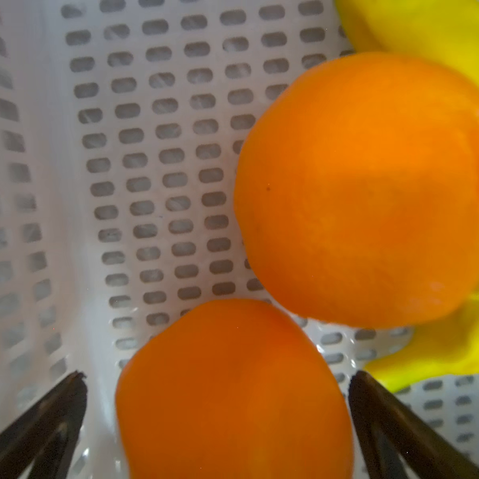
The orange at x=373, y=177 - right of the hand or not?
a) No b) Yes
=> b)
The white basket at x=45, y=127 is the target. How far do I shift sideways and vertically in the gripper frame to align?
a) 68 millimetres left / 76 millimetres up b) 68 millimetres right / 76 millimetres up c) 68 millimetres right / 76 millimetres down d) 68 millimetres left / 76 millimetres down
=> a)
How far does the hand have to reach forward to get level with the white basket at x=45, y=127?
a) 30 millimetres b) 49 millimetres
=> b)
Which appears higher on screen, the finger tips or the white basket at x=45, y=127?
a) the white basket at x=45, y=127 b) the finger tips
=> a)
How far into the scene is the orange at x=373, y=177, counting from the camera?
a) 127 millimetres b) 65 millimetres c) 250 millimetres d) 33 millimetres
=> b)
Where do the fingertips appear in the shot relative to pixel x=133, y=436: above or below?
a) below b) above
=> b)
